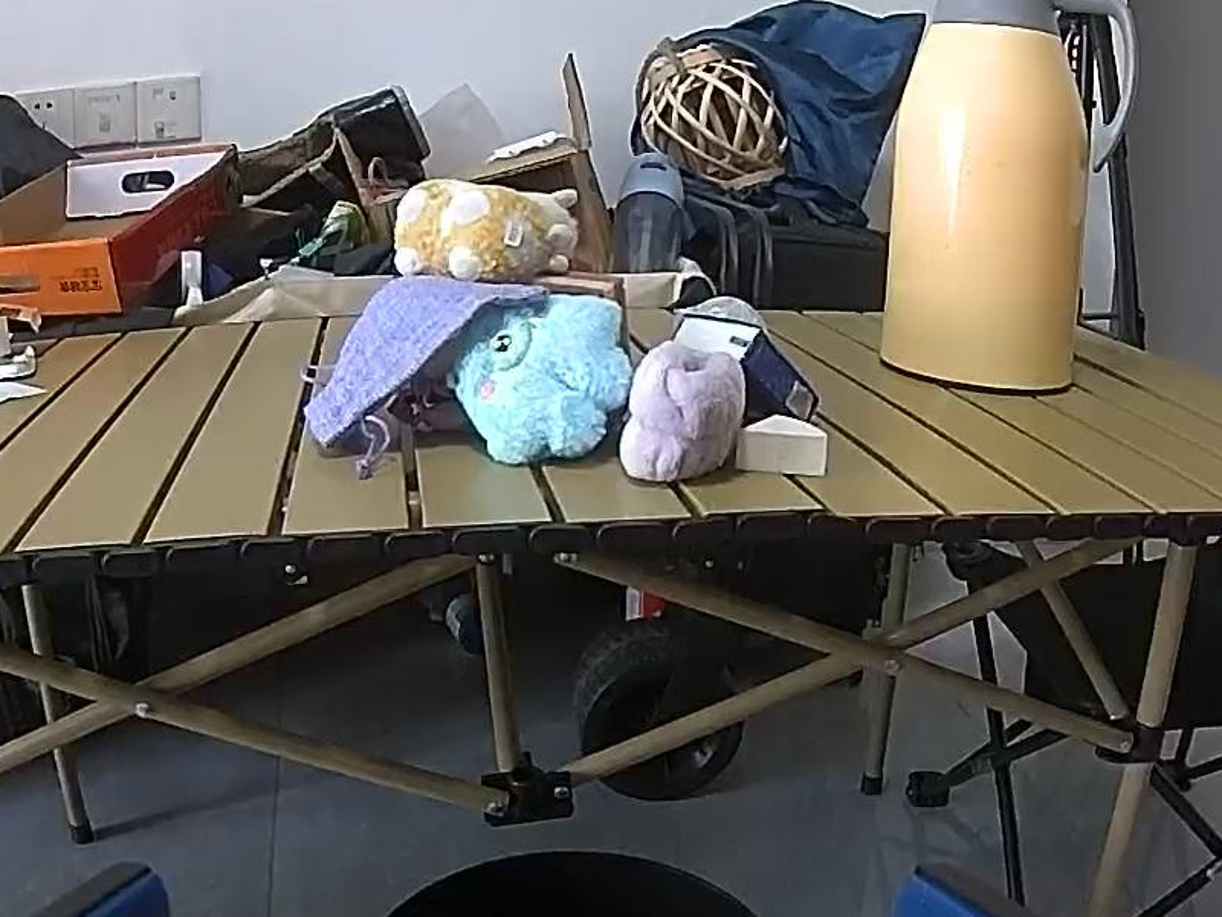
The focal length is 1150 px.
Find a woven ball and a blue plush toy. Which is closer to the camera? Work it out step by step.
Woven ball: pixel (711, 107), depth ≈ 131.9 cm
Blue plush toy: pixel (543, 376), depth ≈ 54.5 cm
Comparison: 54.5 < 131.9
Closer: blue plush toy
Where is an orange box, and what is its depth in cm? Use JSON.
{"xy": [54, 277], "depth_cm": 95.1}
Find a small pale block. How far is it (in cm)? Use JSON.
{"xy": [778, 447], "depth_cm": 54.1}
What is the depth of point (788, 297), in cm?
100.5
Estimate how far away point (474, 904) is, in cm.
62.0
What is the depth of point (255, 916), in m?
0.986
